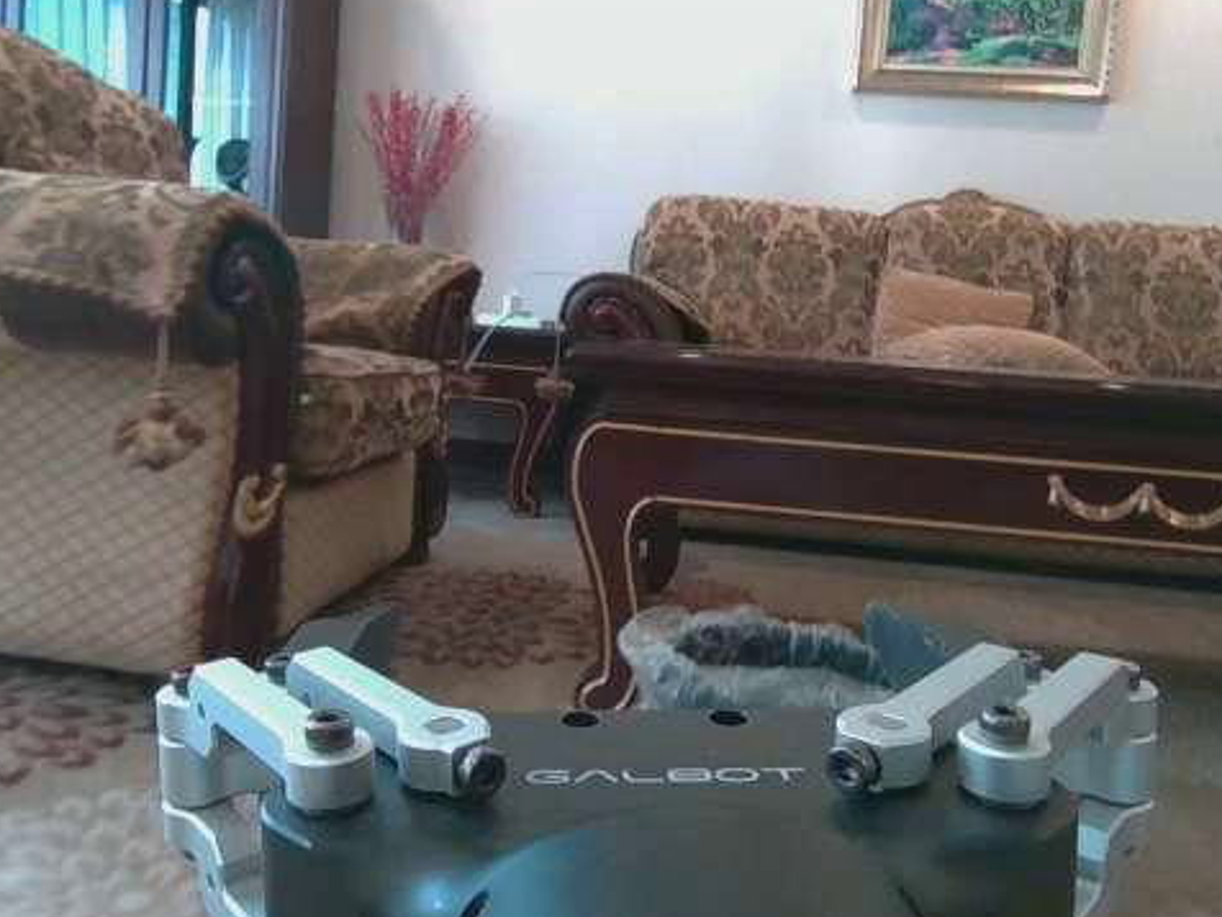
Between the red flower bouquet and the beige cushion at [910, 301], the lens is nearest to the beige cushion.
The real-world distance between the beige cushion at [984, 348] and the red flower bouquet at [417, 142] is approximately 77.0 inches.
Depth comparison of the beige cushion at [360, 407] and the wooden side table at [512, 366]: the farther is the wooden side table.
